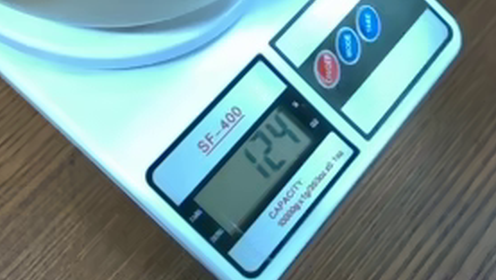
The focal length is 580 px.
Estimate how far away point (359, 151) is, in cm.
23.2
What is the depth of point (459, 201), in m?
0.249
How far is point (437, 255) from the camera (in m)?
0.242
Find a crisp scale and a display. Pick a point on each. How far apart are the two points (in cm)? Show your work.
Crisp scale: pixel (237, 108), depth ≈ 22.3 cm
Display: pixel (237, 191), depth ≈ 21.7 cm
Offset in the image plane ≈ 3.1 cm
Depth offset = 22.3 - 21.7 = 0.6 cm
Distance = √(offset in the image plane² + depth offset²) = √(3.1² + 0.6²) = 3.2 cm
